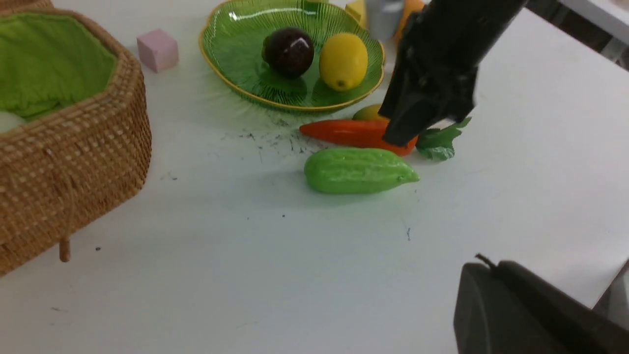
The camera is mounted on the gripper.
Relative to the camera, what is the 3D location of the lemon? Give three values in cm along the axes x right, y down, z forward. (3.3, -15.4, 56.0)
